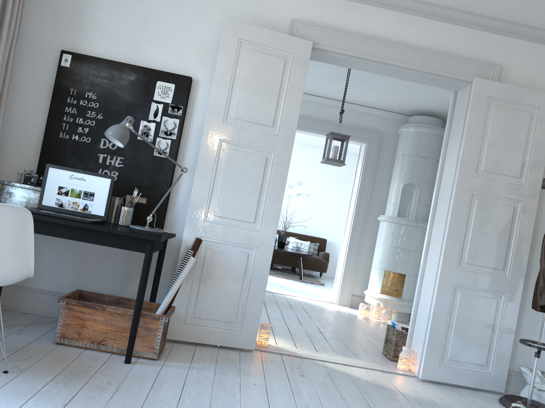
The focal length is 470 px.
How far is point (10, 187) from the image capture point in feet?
10.0

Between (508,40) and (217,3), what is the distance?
228 cm

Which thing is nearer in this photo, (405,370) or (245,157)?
(245,157)

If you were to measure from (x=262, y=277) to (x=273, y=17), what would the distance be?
1953 millimetres

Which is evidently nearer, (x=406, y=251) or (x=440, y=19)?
(x=440, y=19)

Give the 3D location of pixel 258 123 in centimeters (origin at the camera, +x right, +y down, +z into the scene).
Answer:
(-10, -65, 343)

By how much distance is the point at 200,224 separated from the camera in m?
3.36

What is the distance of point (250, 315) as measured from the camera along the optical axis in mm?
3452

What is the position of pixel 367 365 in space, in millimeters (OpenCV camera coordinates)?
(739, 1193, 3669)

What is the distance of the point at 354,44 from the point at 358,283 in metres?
3.90

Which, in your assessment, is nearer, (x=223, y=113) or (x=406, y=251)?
(x=223, y=113)

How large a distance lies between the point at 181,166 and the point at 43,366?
1.52 meters

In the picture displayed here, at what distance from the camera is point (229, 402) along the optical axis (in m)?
2.47

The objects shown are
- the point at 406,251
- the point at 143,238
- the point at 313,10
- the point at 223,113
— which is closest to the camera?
the point at 143,238

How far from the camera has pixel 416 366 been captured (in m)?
3.67

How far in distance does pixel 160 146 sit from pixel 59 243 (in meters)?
1.02

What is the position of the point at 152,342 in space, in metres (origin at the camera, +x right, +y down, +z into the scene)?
(-0.74, 0.80, 2.89)

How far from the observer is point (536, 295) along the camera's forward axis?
334 centimetres

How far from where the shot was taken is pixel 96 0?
3.47 meters

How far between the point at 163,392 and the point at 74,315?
0.82 meters

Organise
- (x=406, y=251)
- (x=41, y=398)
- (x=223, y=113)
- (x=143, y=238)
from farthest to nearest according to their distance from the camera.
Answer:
(x=406, y=251)
(x=223, y=113)
(x=143, y=238)
(x=41, y=398)

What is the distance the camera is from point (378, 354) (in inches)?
164

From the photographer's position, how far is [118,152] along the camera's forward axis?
3.42 meters
